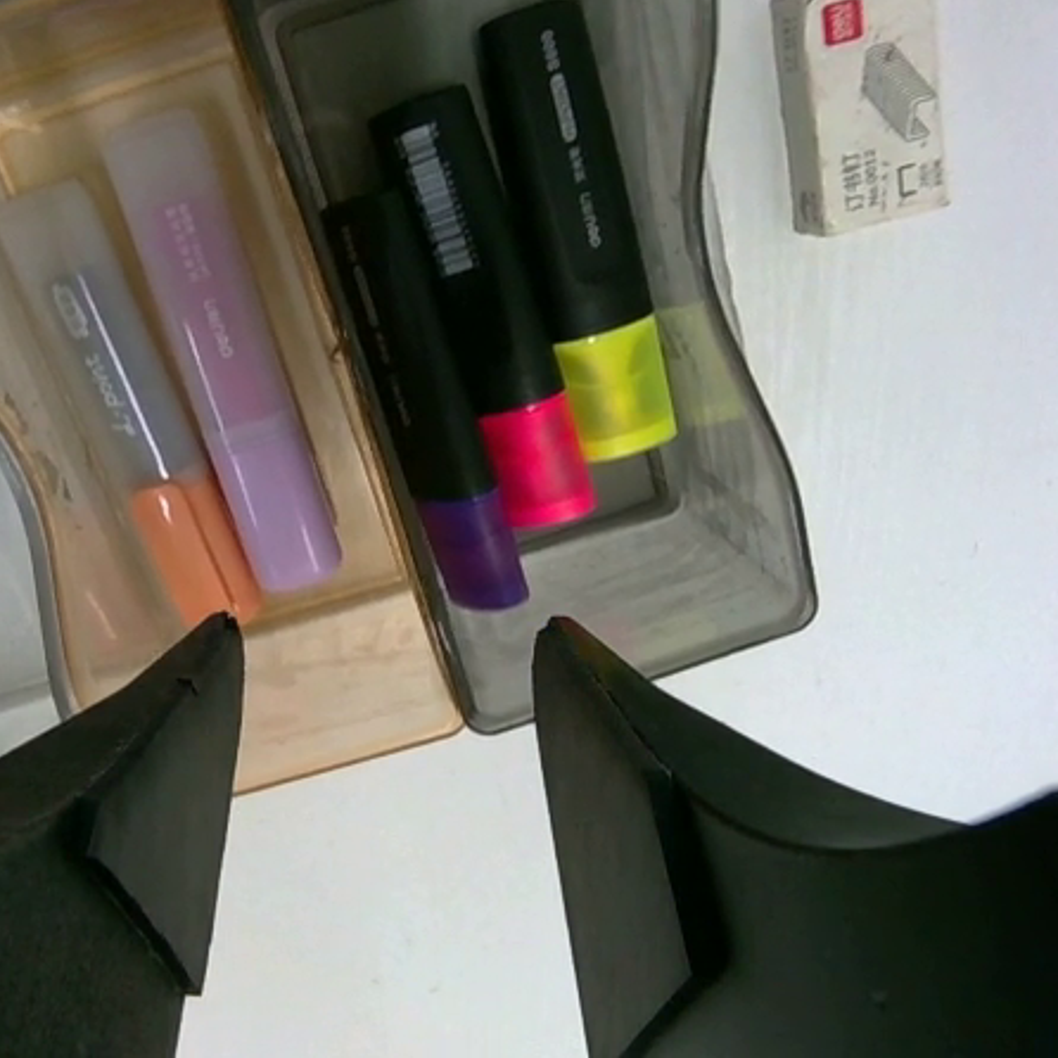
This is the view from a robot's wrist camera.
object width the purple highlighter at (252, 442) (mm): 23
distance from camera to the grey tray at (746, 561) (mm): 222
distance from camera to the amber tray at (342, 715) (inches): 8.7
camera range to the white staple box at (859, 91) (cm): 20.7
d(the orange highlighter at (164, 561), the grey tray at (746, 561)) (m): 0.144
